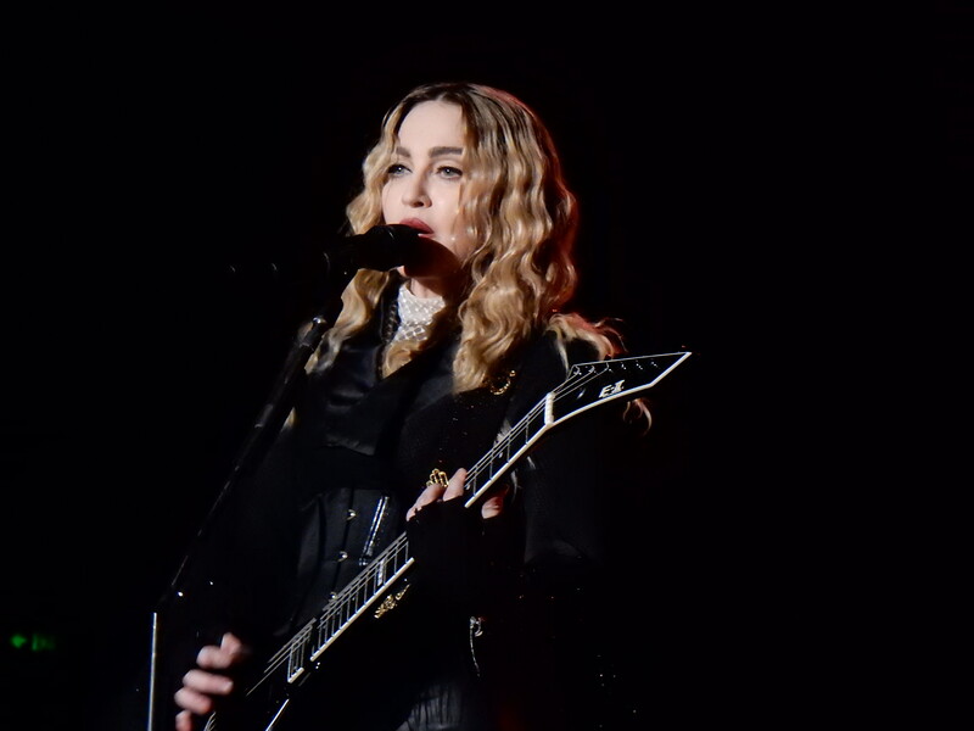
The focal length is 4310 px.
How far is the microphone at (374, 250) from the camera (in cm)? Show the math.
Opposite edges: (324, 256), (424, 243)
Real span parallel to the image plane ~ 11.7 cm
Span in the image = sqrt((424 - 324)**2 + (256 - 243)**2) = 101 px
Distance from the camera = focal length * real span / span in the image = 4310 * 11.7 / 101 = 499.3 cm
